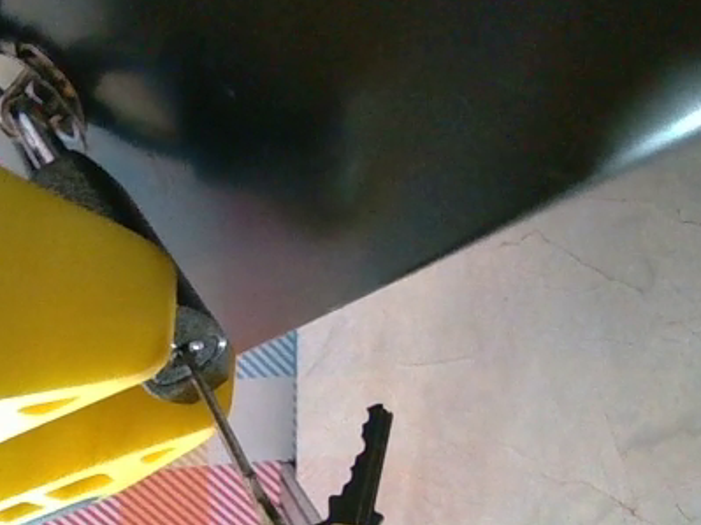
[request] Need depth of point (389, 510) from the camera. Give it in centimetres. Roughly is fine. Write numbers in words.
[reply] forty-one centimetres
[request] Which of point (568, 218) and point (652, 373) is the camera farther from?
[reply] point (568, 218)
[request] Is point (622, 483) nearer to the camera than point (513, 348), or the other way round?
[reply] point (622, 483)
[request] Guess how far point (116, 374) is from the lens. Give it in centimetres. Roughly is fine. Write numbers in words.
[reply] seven centimetres
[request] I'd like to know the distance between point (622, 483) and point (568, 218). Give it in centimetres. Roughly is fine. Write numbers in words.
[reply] nine centimetres
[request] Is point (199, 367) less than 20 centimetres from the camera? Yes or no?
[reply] yes
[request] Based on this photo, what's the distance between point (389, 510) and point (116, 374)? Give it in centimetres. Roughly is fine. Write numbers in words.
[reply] thirty-six centimetres
